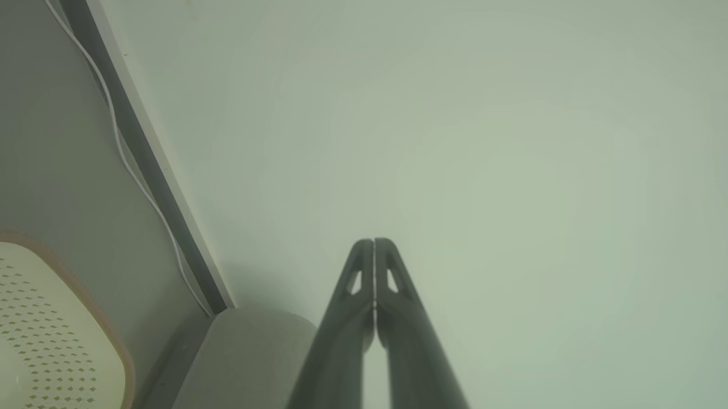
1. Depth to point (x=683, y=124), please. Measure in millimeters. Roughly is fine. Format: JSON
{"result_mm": 542}
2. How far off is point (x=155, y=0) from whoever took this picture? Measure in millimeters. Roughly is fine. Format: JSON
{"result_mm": 550}
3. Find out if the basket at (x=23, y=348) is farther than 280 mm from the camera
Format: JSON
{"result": true}
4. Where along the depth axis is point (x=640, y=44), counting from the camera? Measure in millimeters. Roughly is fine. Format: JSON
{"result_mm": 495}
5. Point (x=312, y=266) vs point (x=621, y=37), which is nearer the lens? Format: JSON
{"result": "point (x=621, y=37)"}
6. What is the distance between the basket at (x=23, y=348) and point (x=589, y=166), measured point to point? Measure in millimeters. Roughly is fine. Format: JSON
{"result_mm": 912}
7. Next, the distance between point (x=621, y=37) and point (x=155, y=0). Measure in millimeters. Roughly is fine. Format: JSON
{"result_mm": 731}
